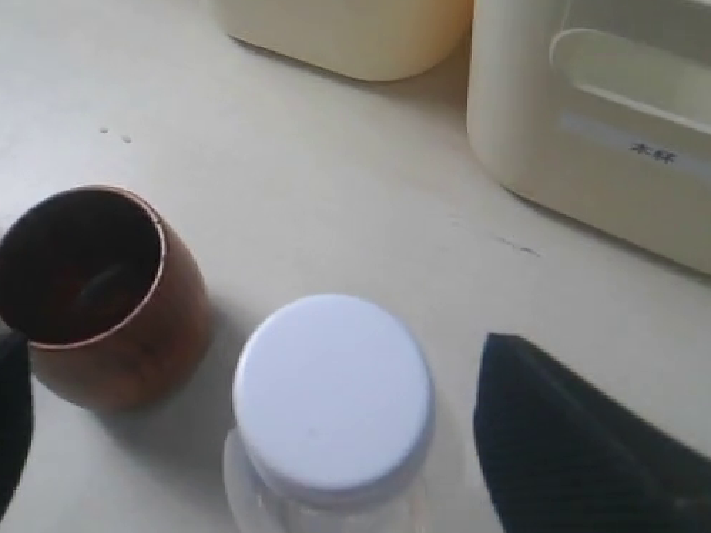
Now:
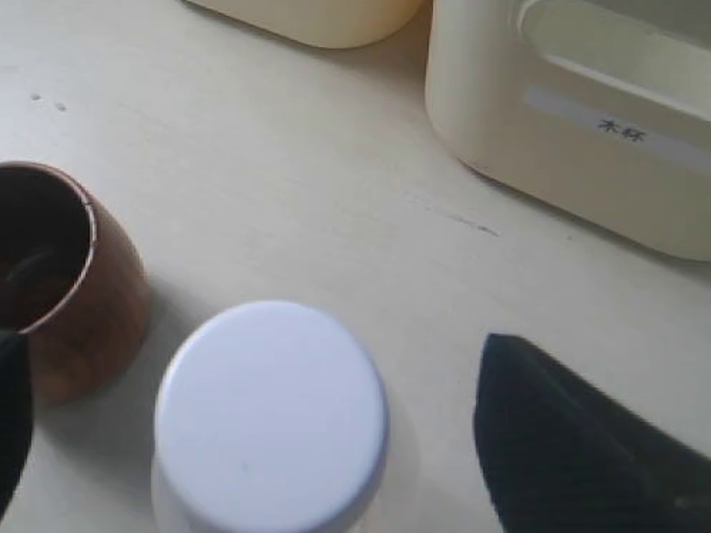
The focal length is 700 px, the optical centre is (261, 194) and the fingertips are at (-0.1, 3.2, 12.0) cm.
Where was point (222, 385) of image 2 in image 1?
[293, 363]
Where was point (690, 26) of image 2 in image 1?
[710, 56]
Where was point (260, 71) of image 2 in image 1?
[308, 104]
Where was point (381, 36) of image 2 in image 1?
[422, 69]
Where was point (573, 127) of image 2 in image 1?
[607, 150]
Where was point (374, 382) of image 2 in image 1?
[420, 364]
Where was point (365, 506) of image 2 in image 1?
[417, 469]
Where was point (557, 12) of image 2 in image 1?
[589, 45]
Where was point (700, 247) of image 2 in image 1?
out of view
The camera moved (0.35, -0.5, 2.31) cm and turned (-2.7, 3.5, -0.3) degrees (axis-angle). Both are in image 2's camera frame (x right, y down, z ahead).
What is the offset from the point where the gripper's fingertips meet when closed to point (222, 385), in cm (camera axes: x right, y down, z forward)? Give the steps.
In image 1: (293, 363)
Lens distortion: small
With the camera's turn undone = (293, 363) rotated by (2.7, -3.5, 0.3) degrees = (249, 328)
Parallax in y = 328 - 385 = -57 px
Pixels from centre = 328 - 194 = 134 px
Depth = (focal length × move down - pixels from centre × move ahead) / parallax = (700 × (-0.5) - 134 × 2.31) / (-57) = (-350 - 309.54) / (-57) = -659.54 / (-57) = 11.6 cm
Right of the camera = (x - centre x) × depth / focal length = (222 - 261) × 11.6 / 700 = -0.6 cm
Down from the camera = (y - centre y) × depth / focal length = (385 - 194) × 11.6 / 700 = 3.2 cm
Offset = (right, down, depth) - fingertips = (-0.6, 3.2, 11.6) - (-0.1, 3.2, 12.0) = (-0.5, 0.0, -0.4) cm
If I closed now, would that point be between the fingertips? yes
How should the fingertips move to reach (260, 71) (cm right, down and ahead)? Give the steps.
In image 1: (308, 104)
Lens distortion: small
With the camera's turn undone = (308, 104) rotated by (2.7, -3.5, 0.3) degrees = (266, 71)
Parallax in x = 266 - 260 = 6 px, too small to triangulate
Estimated depth ≈ 35.7 cm
Right of the camera = (x - centre x) × depth / focal length = (260 - 261) × 35.7 / 700 = -0.1 cm
Down from the camera = (y - centre y) × depth / focal length = (71 - 194) × 35.7 / 700 = -6.3 cm
Offset = (right, down, depth) - fingertips = (-0.1, -6.3, 35.7) - (-0.1, 3.2, 12.0) = (0.0, -9.5, 23.7) cm
If I closed now, would that point be between the fingertips? no
